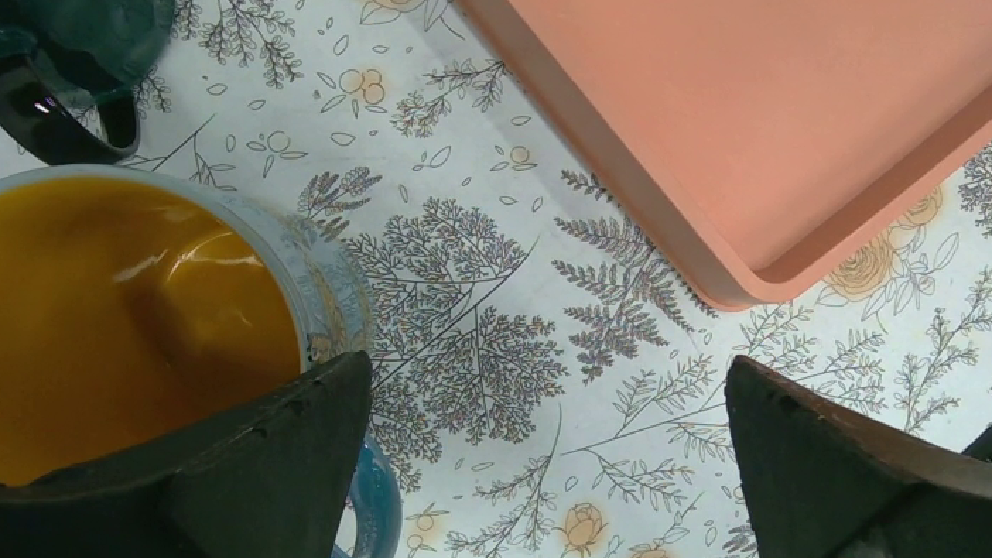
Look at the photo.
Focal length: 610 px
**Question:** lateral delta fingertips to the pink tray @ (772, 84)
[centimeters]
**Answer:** right by 9.3 centimeters

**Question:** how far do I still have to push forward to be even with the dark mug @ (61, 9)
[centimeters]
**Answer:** about 8.9 centimeters

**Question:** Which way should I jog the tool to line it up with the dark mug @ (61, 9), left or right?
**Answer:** left

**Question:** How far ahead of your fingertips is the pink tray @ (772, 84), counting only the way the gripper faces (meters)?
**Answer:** about 0.145 meters

